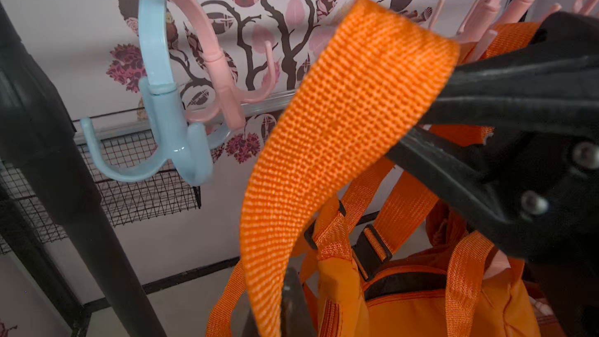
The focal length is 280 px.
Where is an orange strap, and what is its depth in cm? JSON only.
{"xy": [373, 83], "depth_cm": 6.2}
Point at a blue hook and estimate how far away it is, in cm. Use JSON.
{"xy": [184, 141], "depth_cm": 15.4}
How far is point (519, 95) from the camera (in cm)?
7.8
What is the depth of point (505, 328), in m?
0.266
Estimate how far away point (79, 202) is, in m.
0.151
